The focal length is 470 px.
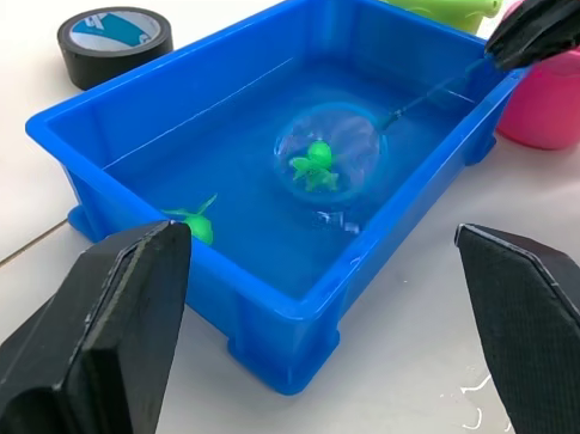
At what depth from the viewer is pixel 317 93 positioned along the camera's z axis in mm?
374

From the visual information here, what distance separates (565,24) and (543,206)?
5.30 inches

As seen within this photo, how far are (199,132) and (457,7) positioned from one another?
212 mm

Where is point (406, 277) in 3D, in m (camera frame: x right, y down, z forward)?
(0.063, 0.033, 0.254)

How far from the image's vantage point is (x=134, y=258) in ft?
0.23

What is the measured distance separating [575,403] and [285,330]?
0.423ft

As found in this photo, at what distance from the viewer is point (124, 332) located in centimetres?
6.1

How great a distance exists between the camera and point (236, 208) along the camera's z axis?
27.3 cm

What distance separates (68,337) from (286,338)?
0.13 meters

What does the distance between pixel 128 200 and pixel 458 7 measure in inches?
11.15

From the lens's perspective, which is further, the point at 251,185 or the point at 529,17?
the point at 251,185

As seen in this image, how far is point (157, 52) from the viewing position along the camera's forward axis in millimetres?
340

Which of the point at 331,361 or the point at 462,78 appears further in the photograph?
the point at 462,78

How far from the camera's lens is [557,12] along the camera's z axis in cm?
21.3

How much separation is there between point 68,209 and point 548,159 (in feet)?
1.10

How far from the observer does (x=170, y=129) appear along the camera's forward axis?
0.30 m

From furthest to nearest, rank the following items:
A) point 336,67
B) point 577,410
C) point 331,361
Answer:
point 336,67 → point 331,361 → point 577,410

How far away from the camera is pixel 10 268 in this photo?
249mm

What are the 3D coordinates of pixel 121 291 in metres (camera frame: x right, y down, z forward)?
(-0.023, 0.010, 0.065)

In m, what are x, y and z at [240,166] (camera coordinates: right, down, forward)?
(-0.031, -0.032, 0.298)

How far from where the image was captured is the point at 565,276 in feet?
0.22

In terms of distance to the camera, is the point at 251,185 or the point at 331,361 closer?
the point at 331,361

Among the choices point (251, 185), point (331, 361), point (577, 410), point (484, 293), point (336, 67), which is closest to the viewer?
point (577, 410)
